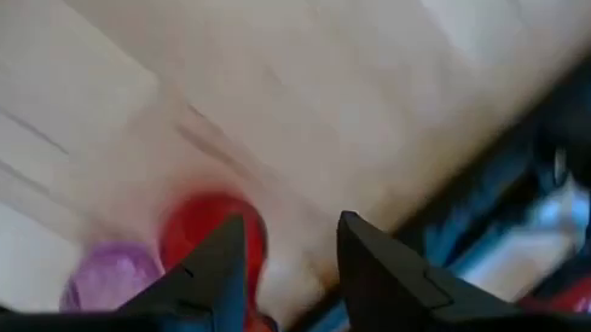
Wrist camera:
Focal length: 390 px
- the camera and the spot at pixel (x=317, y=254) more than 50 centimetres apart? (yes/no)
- No
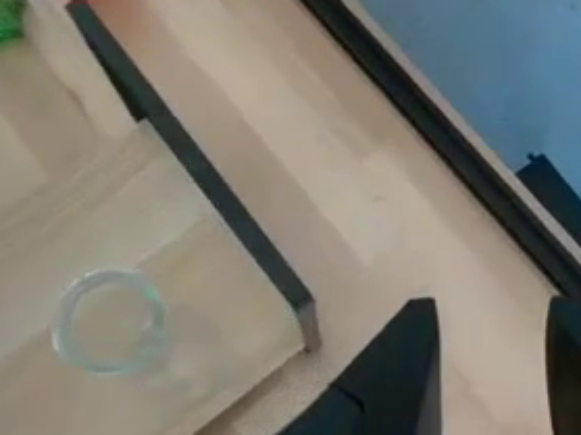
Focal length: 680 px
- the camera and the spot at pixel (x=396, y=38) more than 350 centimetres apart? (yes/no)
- No
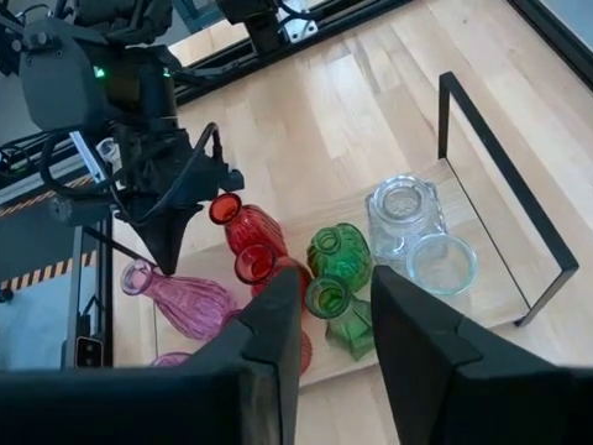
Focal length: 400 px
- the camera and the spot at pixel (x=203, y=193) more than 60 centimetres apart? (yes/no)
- No
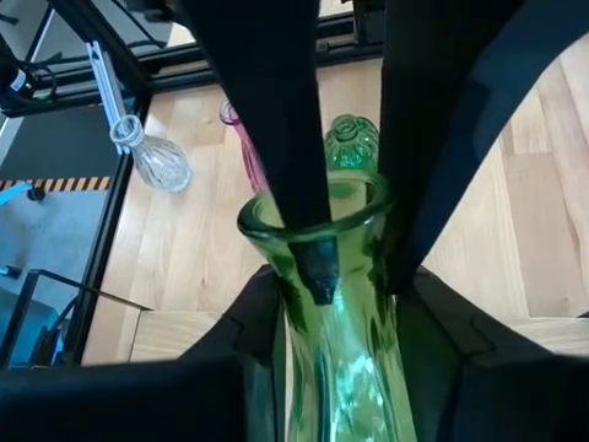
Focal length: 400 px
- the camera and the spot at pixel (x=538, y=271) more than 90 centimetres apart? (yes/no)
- No
